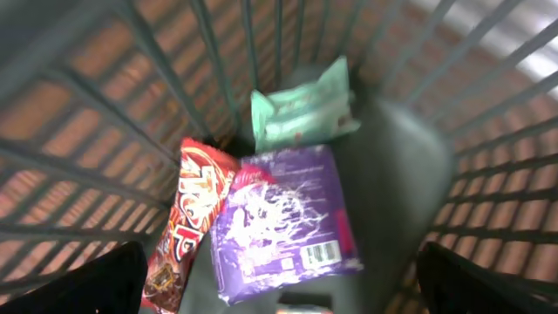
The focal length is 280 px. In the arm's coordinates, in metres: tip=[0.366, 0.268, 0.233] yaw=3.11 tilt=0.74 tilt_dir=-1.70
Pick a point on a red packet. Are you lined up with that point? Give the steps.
Red packet: at (188, 221)
Spot straight below the gripper: (264, 246)
Error right in the picture ≈ -0.069 m
Error up in the picture ≈ 0.021 m
Picture right, in the arm's axes = (cos(yaw), sin(yaw)) = (cos(3.11), sin(3.11)) = (-1.000, 0.032)
Picture up, in the arm's axes = (-sin(yaw), cos(yaw)) = (-0.032, -1.000)
Move = error right * picture right + error up * picture up = -0.069 * (-1.000, 0.032) + 0.021 * (-0.032, -1.000) = (0.068, -0.023) m
New position = tip + move = (0.366, 0.268) + (0.068, -0.023) = (0.434, 0.245) m
Length of the move = sqrt(0.068^2 + (-0.023)^2) = 0.072 m
Lined up (within 0.02 m)? 0.072 >= 0.02, so no
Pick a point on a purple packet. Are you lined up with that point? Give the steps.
Purple packet: at (283, 221)
Spot straight below the gripper: (264, 246)
Error right in the picture ≈ 0.016 m
Error up in the picture ≈ 0.022 m
Picture right, in the arm's axes = (cos(yaw), sin(yaw)) = (cos(3.11), sin(3.11)) = (-1.000, 0.032)
Picture up, in the arm's axes = (-sin(yaw), cos(yaw)) = (-0.032, -1.000)
Move = error right * picture right + error up * picture up = 0.016 * (-1.000, 0.032) + 0.022 * (-0.032, -1.000) = (-0.017, -0.021) m
New position = tip + move = (0.366, 0.268) + (-0.017, -0.021) = (0.349, 0.247) m
Length of the move = sqrt((-0.017)^2 + (-0.021)^2) = 0.027 m
Lined up (within 0.02 m)? 0.027 >= 0.02, so no
